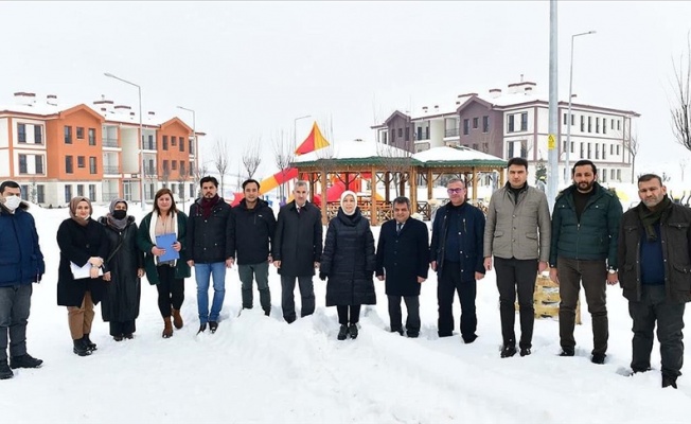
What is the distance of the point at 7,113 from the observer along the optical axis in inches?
1665

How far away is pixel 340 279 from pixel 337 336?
0.68 meters

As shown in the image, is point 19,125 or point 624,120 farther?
point 624,120

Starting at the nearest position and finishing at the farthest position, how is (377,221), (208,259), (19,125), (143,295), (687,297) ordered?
(687,297)
(208,259)
(143,295)
(377,221)
(19,125)

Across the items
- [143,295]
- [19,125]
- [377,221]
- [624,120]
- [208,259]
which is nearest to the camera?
[208,259]

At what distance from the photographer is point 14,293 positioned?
5.74 meters

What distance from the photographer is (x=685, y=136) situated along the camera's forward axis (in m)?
12.4

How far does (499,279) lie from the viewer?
18.8ft

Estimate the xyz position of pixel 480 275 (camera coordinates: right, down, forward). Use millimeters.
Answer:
(1483, 692, 6016)

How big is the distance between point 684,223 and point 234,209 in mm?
4898

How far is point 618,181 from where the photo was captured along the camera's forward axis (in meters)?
53.2

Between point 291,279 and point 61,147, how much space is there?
45.2 meters

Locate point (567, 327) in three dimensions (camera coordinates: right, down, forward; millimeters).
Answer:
(2218, 1149, 5477)

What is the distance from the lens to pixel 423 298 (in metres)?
8.63

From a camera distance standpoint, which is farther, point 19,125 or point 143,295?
point 19,125

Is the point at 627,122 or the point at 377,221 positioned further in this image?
the point at 627,122

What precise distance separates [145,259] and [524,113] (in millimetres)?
46627

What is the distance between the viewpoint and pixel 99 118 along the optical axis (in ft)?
156

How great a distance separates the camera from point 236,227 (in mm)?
6996

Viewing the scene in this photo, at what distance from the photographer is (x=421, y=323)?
696 centimetres

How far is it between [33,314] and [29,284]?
3.03 m

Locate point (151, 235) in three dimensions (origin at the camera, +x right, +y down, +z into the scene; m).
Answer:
(-2.47, 0.30, 6.97)

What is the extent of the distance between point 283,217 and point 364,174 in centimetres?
1779
